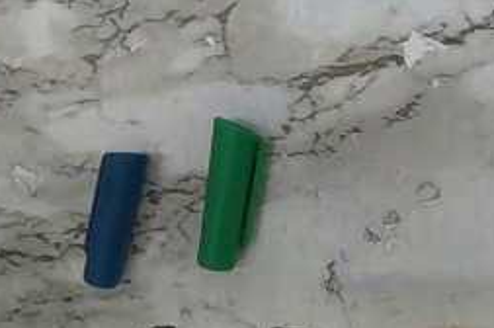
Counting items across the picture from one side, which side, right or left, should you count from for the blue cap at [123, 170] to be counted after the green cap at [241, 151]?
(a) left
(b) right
b
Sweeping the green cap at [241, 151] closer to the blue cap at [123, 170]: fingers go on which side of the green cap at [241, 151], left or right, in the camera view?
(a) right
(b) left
a
